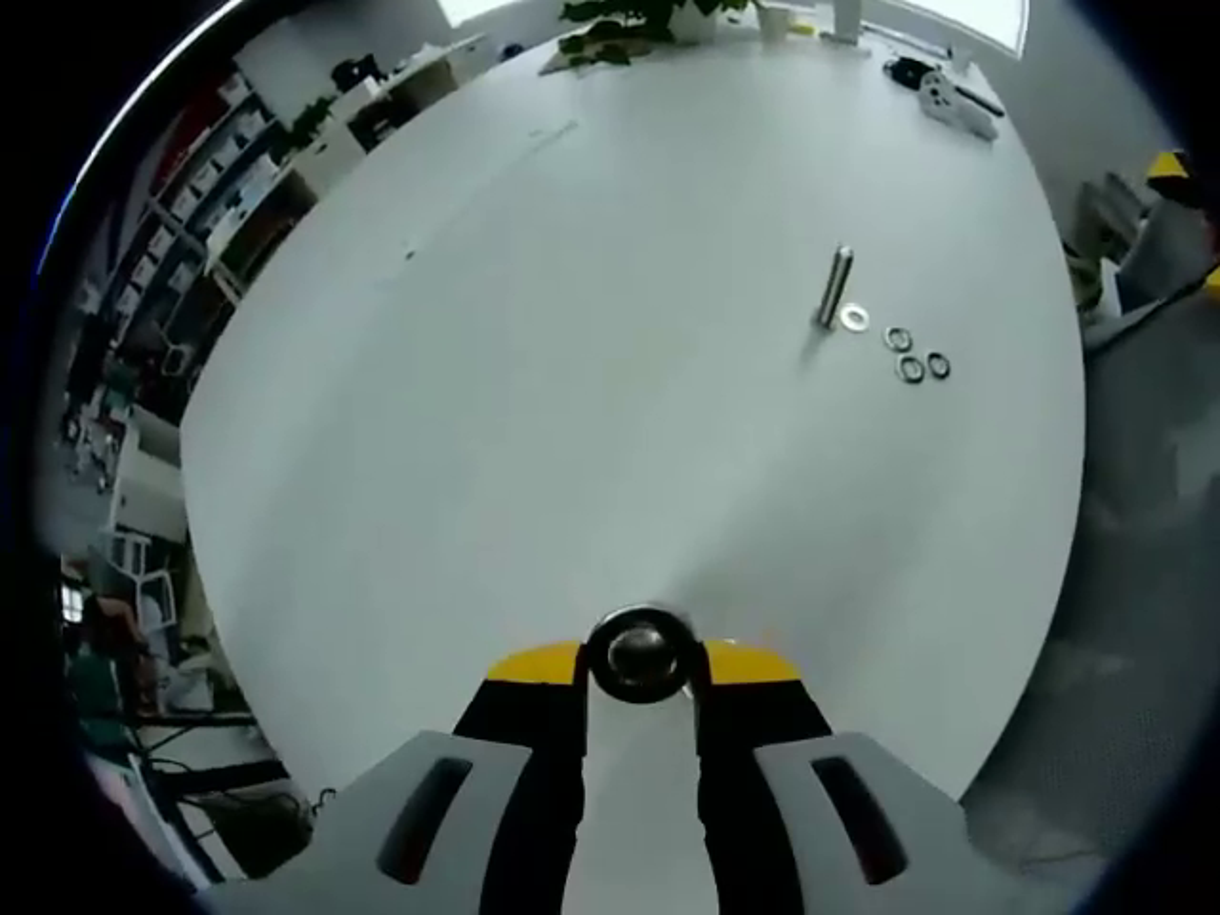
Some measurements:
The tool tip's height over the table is 6.4 centimeters.
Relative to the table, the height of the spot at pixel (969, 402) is 0.0 centimeters.
